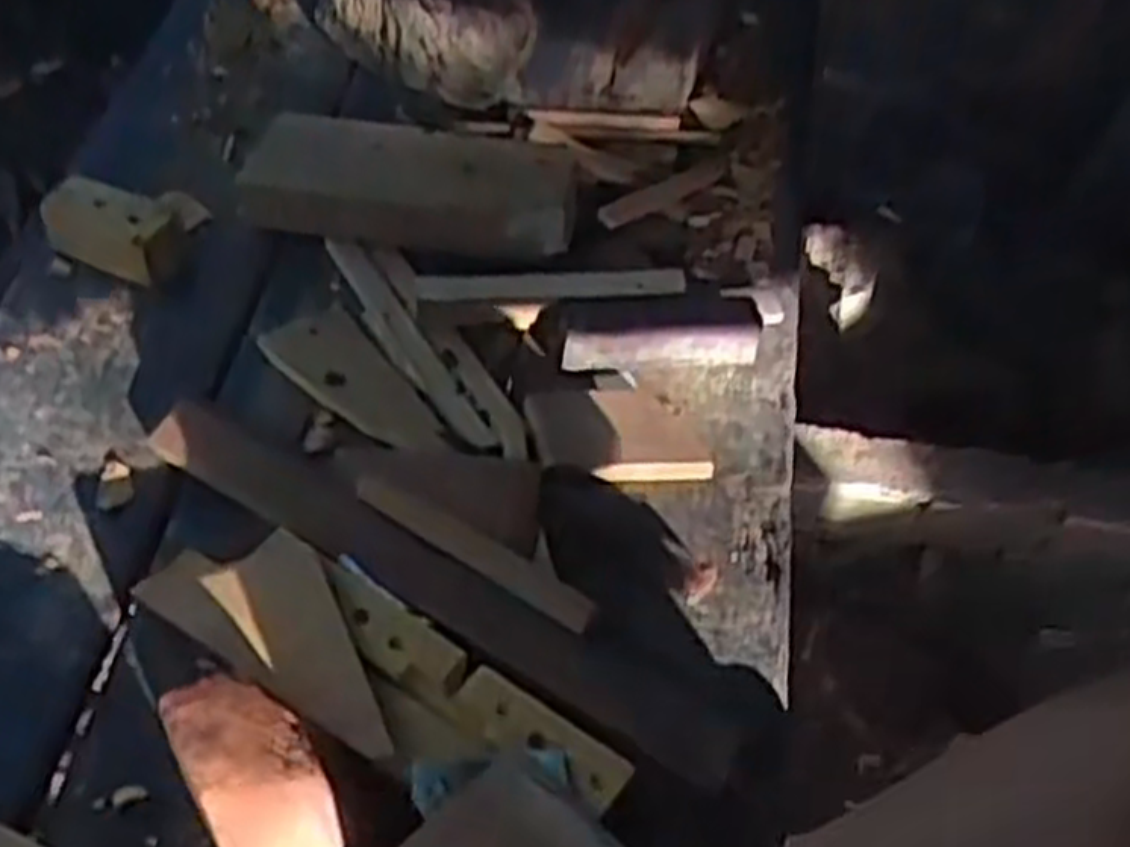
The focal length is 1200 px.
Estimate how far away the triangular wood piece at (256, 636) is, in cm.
77.9
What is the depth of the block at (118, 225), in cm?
102.5
